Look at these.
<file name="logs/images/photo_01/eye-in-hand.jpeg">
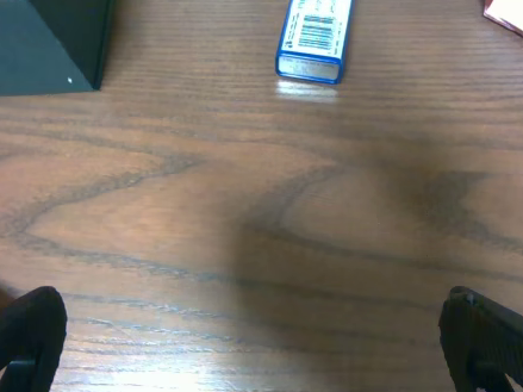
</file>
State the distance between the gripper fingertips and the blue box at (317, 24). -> 18.7 cm
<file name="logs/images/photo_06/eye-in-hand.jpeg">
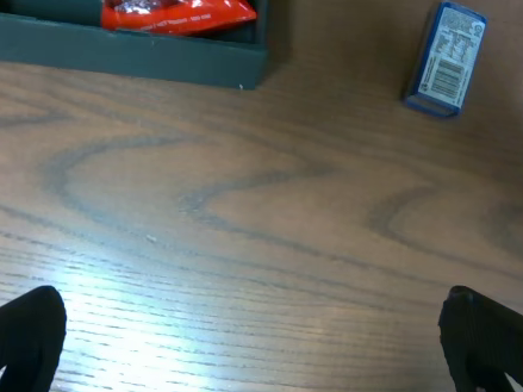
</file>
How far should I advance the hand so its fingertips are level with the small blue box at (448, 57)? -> 21.7 cm
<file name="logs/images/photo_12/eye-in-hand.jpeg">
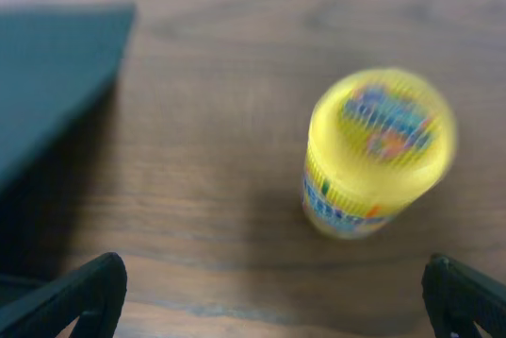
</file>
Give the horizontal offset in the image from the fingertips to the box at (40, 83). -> 17.7 cm to the left
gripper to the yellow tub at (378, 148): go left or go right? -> right
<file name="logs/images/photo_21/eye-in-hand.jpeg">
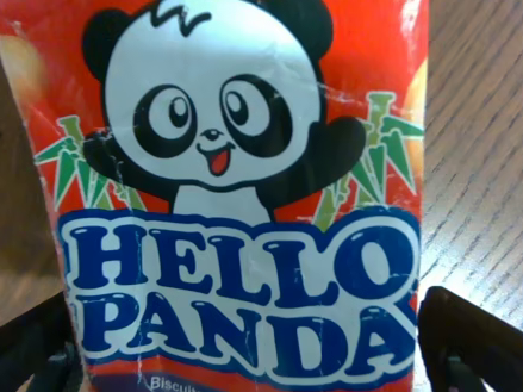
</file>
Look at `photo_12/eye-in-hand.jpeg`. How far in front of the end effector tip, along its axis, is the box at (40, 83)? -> 16.0 cm
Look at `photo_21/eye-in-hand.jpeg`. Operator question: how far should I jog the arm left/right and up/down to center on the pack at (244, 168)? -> 0.0 cm to the left; 5.1 cm up
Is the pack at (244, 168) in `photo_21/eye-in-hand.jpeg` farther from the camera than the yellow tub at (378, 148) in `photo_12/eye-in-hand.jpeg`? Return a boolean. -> false
